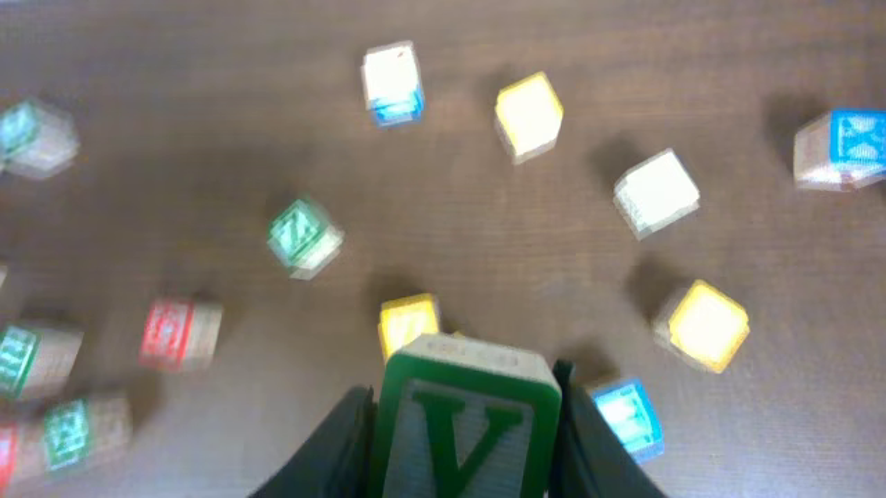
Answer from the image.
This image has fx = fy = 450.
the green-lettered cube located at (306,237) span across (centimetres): 3.8
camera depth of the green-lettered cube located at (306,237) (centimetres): 27.4
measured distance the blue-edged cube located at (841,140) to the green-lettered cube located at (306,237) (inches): 12.1
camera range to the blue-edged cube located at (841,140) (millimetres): 243
